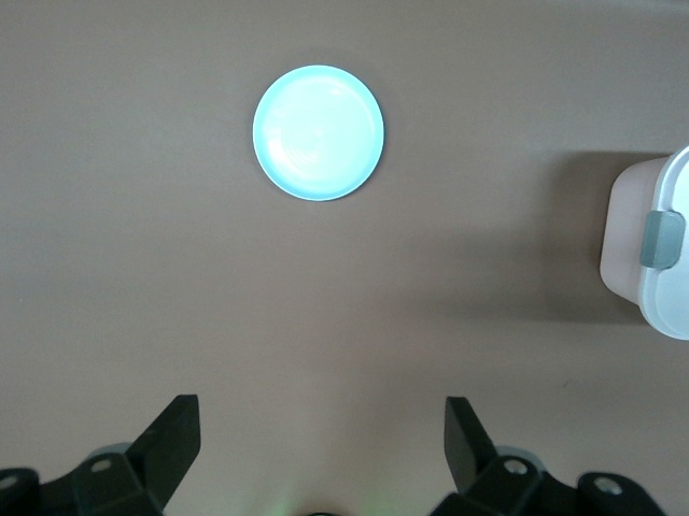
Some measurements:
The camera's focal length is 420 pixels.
(1) what is distance of the spot at pixel 658,46 to the camera
Solution: 0.574 meters
(2) Give a pixel on a blue plate, and its distance along the optical axis in metres.
Solution: 319,133, 0.598 meters
